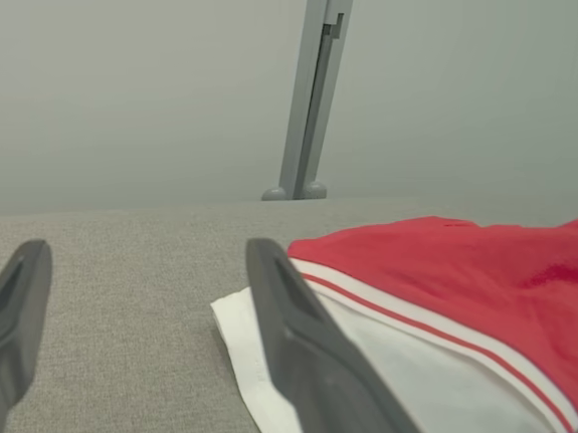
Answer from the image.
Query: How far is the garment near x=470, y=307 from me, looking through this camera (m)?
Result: Roughly 0.28 metres.
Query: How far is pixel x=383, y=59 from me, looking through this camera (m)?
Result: Roughly 0.79 metres.
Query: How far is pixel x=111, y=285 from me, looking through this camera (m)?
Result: Roughly 0.33 metres.
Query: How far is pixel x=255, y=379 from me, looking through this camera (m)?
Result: Roughly 0.27 metres.
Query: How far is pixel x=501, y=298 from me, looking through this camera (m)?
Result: Roughly 0.29 metres.
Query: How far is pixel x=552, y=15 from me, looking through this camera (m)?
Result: Roughly 0.84 metres.
